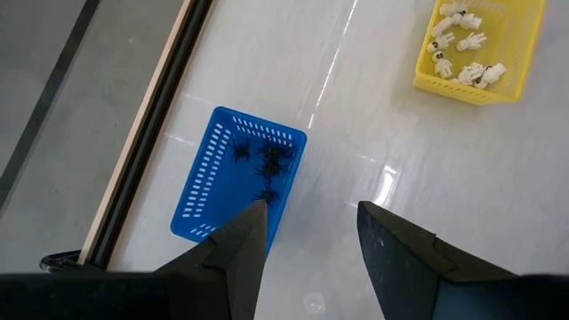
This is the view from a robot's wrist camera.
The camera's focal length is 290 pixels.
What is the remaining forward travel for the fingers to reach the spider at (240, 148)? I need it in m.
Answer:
0.264 m.
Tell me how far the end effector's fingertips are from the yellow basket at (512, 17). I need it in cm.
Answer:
41.8 cm.
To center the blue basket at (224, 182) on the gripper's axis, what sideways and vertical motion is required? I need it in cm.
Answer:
Left: 9.2 cm; down: 9.6 cm.
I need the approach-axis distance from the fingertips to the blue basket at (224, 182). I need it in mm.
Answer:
245 mm.
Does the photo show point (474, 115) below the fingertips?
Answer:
No.
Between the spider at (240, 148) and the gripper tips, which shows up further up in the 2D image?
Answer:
The spider at (240, 148).
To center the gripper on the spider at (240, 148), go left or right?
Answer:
Left.
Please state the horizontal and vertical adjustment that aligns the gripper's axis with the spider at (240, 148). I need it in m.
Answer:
Left: 0.072 m; down: 0.055 m.
